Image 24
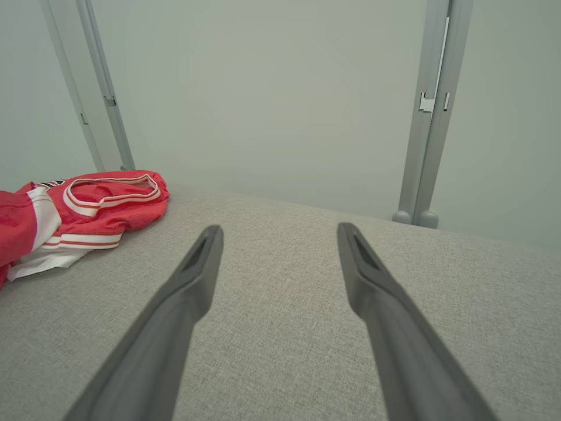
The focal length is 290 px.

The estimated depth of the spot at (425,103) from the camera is 55.5 cm.
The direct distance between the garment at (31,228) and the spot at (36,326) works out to 11.3 cm.
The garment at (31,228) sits 29.6 cm from the camera.
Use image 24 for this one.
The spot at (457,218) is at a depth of 62.4 cm.
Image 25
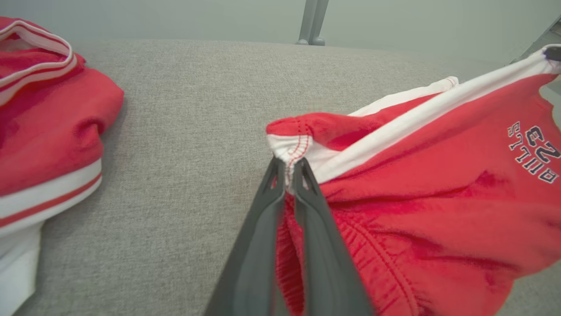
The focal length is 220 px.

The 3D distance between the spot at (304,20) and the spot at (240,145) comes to 51.1 cm.
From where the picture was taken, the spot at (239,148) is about 15.5 cm away.
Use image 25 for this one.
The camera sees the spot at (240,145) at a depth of 15.6 cm.
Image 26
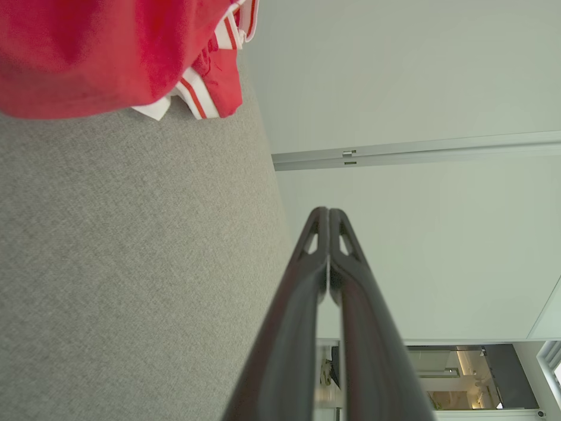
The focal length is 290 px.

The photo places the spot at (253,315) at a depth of 33.4 cm.
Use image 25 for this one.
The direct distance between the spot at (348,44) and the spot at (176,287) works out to 69.1 cm.
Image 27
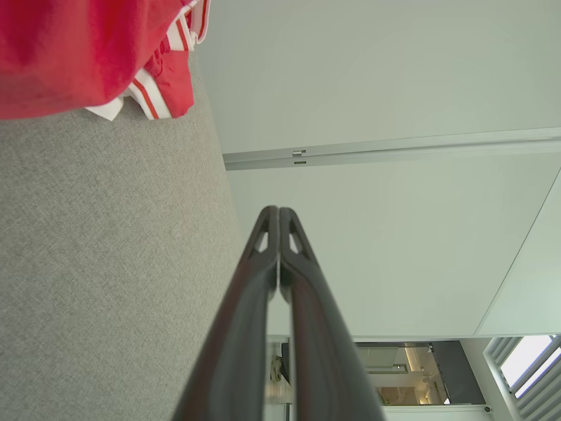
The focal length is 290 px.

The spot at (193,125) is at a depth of 31.6 cm.
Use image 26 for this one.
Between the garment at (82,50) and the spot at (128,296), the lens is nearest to the garment at (82,50).
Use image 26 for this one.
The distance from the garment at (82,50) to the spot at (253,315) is 30.5 cm.
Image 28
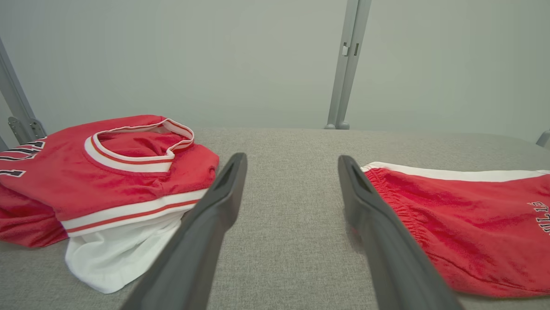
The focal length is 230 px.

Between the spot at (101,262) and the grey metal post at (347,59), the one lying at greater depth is the grey metal post at (347,59).
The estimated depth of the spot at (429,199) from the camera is 23.0 cm.
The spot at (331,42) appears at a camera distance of 61.4 cm.
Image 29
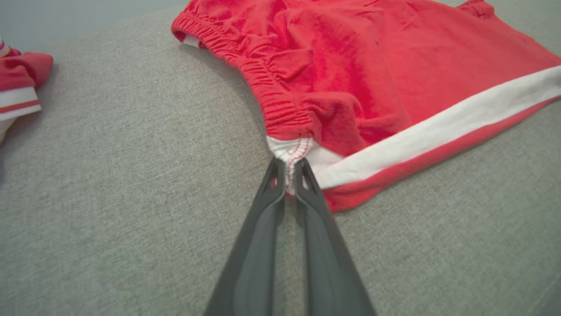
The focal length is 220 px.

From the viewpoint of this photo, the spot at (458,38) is 18.1 cm away.
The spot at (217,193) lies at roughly 11.1 cm from the camera.
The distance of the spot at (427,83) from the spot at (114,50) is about 27.4 cm.
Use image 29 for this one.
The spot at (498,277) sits 10.0 cm from the camera.
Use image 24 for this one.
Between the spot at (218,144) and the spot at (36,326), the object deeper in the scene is the spot at (218,144).
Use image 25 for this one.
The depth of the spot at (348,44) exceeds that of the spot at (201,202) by 49.6 cm.
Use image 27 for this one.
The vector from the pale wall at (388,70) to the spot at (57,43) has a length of 69.5 cm.
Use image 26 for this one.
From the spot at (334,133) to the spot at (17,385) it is 69.8 cm.
